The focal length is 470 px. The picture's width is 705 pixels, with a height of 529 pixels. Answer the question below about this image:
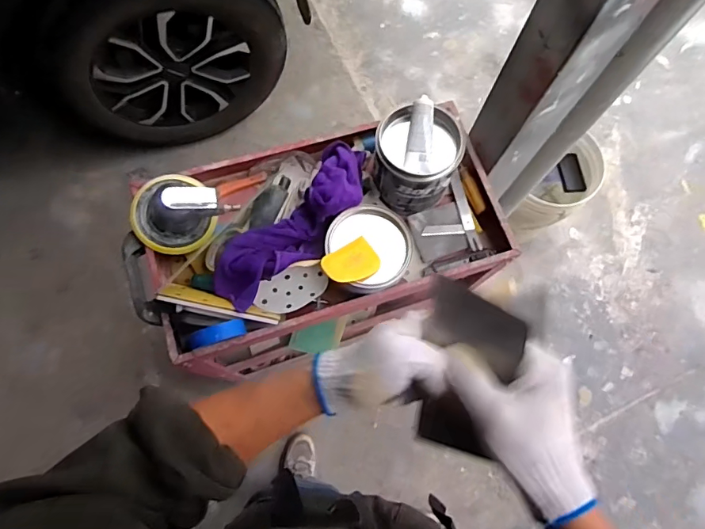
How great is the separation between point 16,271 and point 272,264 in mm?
1230

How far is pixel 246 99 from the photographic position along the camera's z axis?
162.9 centimetres

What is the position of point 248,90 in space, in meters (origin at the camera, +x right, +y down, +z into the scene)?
(-0.352, -0.587, 1.589)

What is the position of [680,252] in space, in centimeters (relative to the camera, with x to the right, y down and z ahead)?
(116.6, -4.4, 167.2)

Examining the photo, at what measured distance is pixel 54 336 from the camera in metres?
1.439

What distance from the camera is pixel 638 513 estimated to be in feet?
4.711

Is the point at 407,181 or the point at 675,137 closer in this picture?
the point at 407,181

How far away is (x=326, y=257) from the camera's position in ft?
2.623

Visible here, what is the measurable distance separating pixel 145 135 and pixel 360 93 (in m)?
0.811

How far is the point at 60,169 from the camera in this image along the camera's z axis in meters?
1.709

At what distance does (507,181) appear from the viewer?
99.6 centimetres

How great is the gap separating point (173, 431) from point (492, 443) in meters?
0.231

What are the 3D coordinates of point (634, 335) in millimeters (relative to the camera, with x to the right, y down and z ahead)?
(973, 245, 1625)

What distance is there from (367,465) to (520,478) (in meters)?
1.169

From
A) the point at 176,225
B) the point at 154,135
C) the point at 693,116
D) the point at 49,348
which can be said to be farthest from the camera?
the point at 693,116

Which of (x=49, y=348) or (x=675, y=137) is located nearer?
(x=49, y=348)

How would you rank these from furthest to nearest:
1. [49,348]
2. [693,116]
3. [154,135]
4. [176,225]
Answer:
1. [693,116]
2. [154,135]
3. [49,348]
4. [176,225]

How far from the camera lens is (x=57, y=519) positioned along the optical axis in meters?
0.300

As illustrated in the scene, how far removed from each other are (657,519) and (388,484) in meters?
0.898

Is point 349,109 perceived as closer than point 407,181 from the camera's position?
No

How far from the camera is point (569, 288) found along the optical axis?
1642 mm

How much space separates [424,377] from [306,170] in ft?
2.201

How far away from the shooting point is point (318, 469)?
4.550 feet
